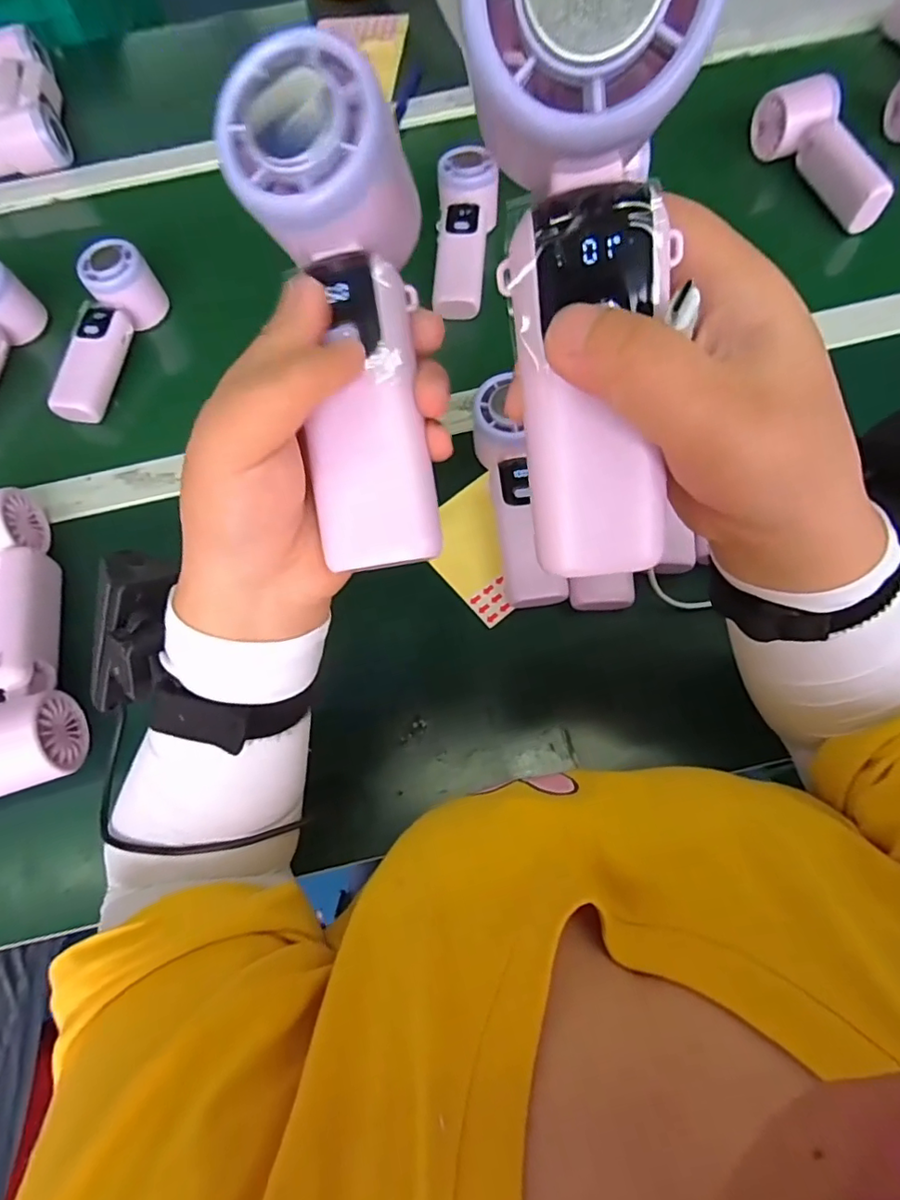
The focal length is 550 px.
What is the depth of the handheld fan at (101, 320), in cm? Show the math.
Edge pixels: (125, 239), (86, 424)
True span ≈ 16.7 cm
Span in the image = √((125 - 86)² + (424 - 239)²) = 189 px
Depth = focal length × true span / span in the image = 550 × 16.7 / 189 = 48.6 cm
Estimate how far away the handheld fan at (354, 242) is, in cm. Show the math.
Edge pixels: (282, 30), (425, 560)
True span ≈ 19.2 cm
Span in the image = √((425 - 282)² + (560 - 30)²) = 549 px
Depth = focal length × true span / span in the image = 550 × 19.2 / 549 = 19.2 cm
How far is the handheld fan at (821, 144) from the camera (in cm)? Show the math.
Edge pixels: (779, 87), (859, 234)
True span ≈ 15.7 cm
Span in the image = √((859 - 779)² + (234 - 87)²) = 167 px
Depth = focal length × true span / span in the image = 550 × 15.7 / 167 = 51.7 cm
